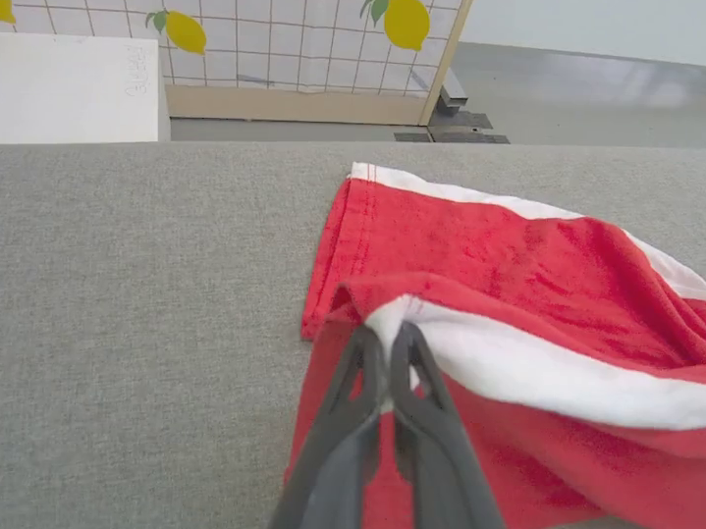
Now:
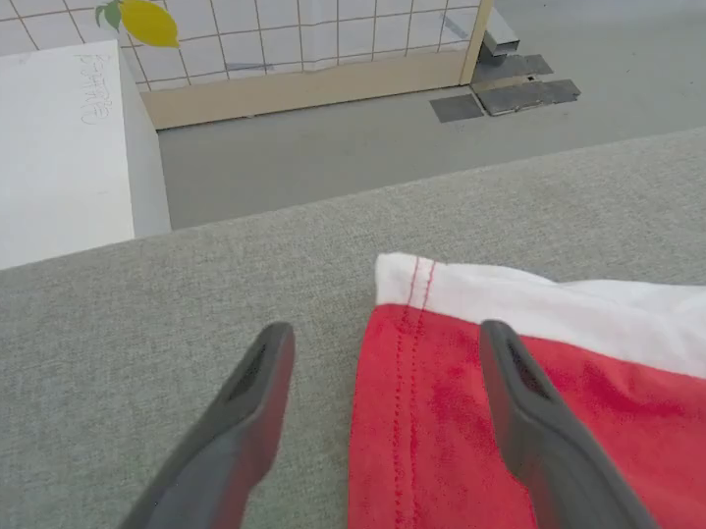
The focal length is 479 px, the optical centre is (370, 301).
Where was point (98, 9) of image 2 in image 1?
[149, 14]
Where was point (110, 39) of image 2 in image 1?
[152, 39]
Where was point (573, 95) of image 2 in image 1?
[505, 147]
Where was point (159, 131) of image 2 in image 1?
[172, 118]
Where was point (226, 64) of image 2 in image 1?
[238, 75]
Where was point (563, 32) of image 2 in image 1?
[505, 100]
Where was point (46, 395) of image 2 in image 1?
[165, 187]
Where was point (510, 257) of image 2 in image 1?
[408, 175]
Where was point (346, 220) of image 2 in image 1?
[324, 146]
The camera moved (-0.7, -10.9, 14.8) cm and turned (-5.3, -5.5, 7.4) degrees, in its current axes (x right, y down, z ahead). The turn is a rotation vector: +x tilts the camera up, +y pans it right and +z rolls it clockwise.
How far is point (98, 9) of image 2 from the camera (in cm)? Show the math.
Match in image 1: (149, 14)
Lens distortion: small
Without the rotation = (149, 14) rotated by (5.3, 5.5, -7.4) degrees = (154, -6)
Shift in x = 154 - 98 = 56 px
Pixels from centre = 154 - 370 = -216 px
Depth = (focal length * move right - pixels from centre * move ahead) / shift = (479 * (-0.7) - (-216) * 14.8) / 56 = (-335.3 - (-3196.8)) / 56 = 2861.5 / 56 = 51.1 cm
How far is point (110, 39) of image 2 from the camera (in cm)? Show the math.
Match in image 1: (152, 39)
Lens distortion: small
Without the rotation = (152, 39) rotated by (5.3, 5.5, -7.4) degrees = (161, 20)
Shift in x = 161 - 110 = 51 px
Pixels from centre = 161 - 370 = -209 px
Depth = (focal length * move right - pixels from centre * move ahead) / shift = (479 * (-0.7) - (-209) * 14.8) / 51 = (-335.3 - (-3093.2)) / 51 = 2757.9 / 51 = 54.1 cm
